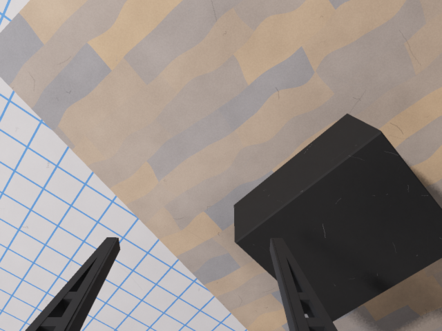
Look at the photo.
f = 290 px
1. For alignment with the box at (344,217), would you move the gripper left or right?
Right.
